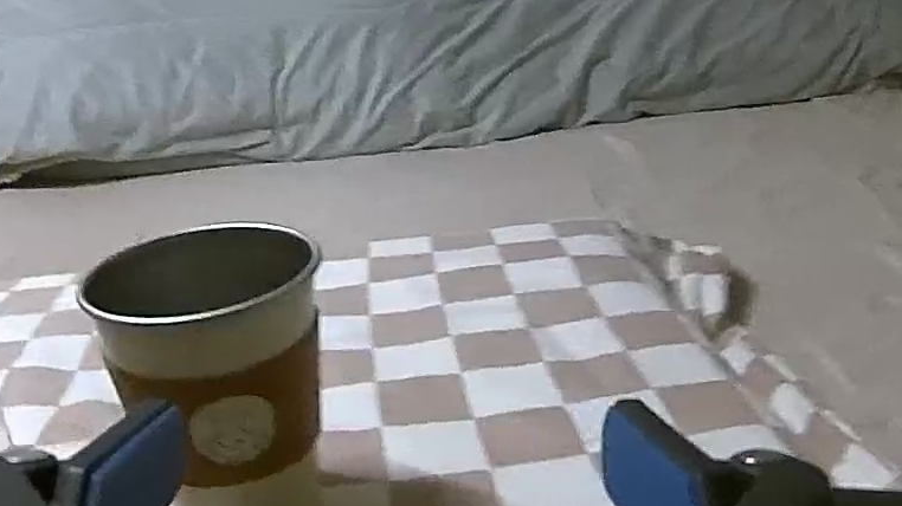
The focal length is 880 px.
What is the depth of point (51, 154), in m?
1.09
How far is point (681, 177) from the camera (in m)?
0.90
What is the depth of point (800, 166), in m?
0.90
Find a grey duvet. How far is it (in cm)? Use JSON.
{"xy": [292, 18], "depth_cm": 115.8}
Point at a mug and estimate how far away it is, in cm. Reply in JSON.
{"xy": [233, 312], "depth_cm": 26.4}
